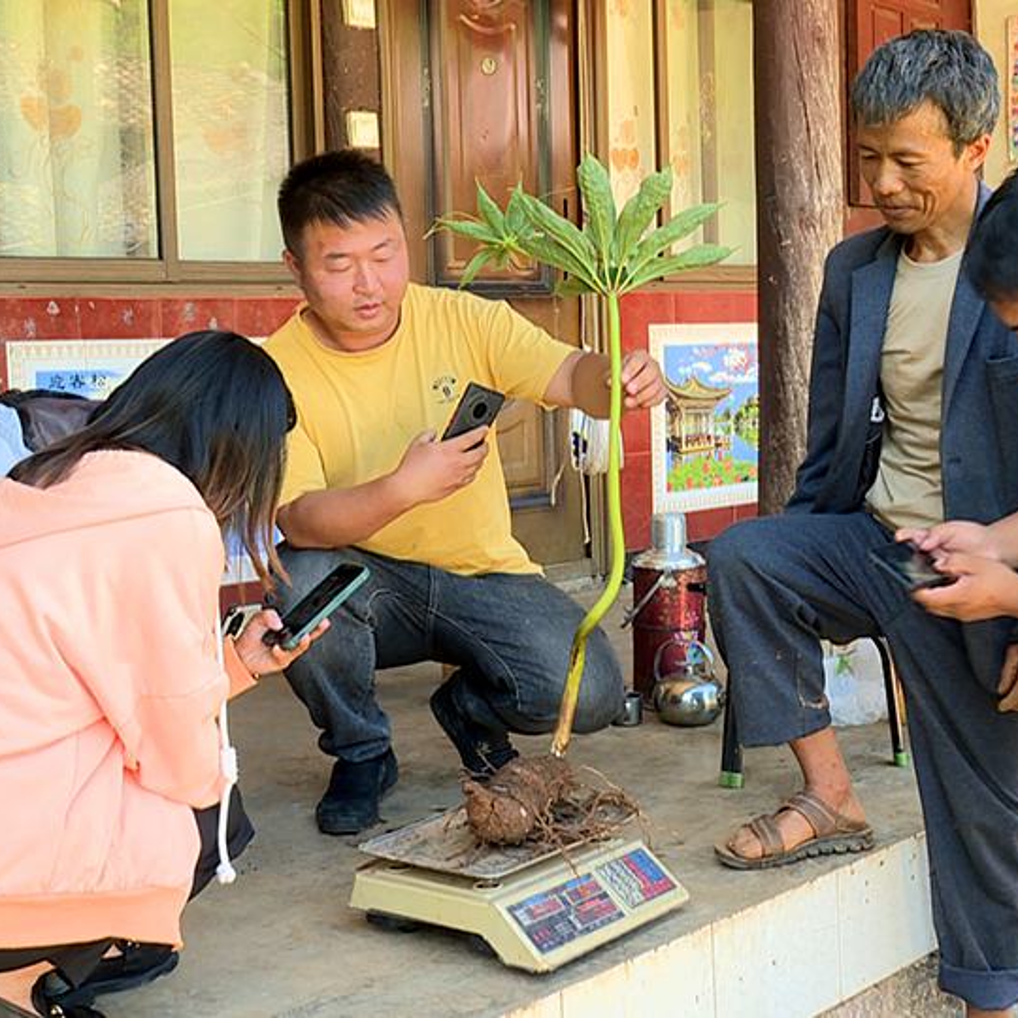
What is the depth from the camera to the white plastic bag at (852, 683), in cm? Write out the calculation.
Edge pixels: (857, 640), (856, 726)
Real size across the view ≈ 22.7 cm
Size in the image = √((857 − 856)² + (726 − 640)²) = 86 px
Focal length ≈ 1450 px
Distance from the camera = focal length × real size / size in the image = 1450 × 22.7 / 86 = 382.7 cm
